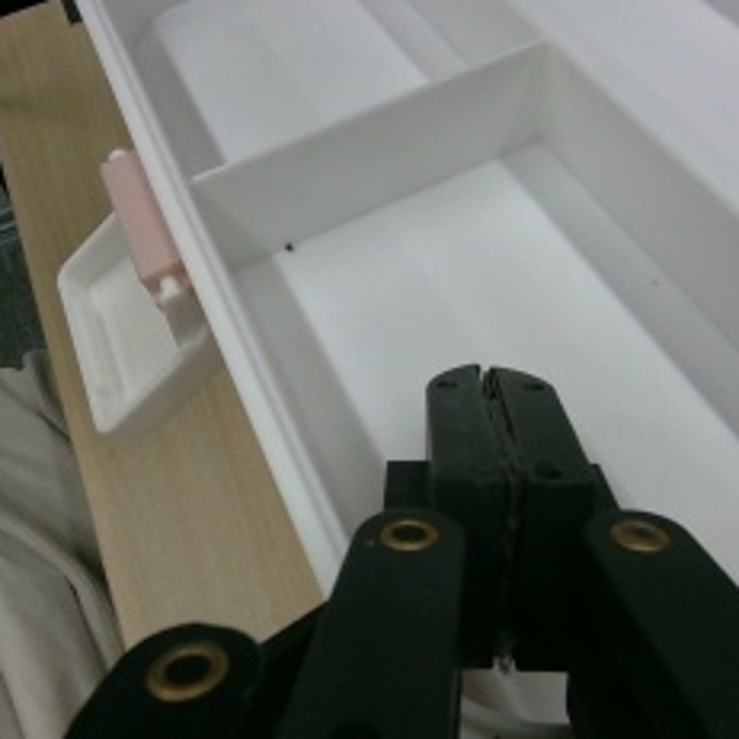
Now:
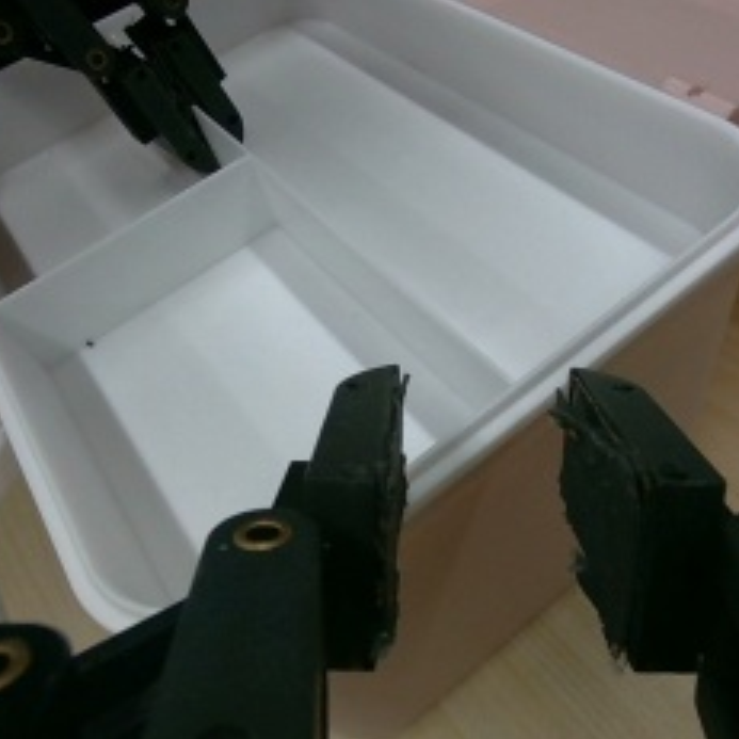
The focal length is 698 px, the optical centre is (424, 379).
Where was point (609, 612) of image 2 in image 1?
on the gripper
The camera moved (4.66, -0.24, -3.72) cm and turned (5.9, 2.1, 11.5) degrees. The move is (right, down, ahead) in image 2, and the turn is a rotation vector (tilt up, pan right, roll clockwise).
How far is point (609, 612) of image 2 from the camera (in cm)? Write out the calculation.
Same point in image 1: it moves with the camera, so can't triangulate
Depth ~ 8.0 cm
